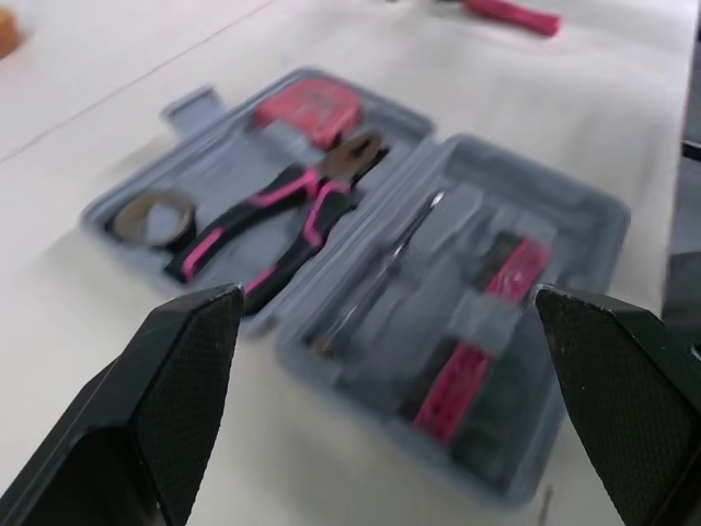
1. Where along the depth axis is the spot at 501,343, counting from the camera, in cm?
Around 19.6cm.
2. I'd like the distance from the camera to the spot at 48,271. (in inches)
8.7in from the camera.
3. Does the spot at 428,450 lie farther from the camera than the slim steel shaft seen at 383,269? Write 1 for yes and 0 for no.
0
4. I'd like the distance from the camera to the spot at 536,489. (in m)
0.160m.
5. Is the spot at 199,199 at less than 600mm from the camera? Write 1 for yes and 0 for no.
1
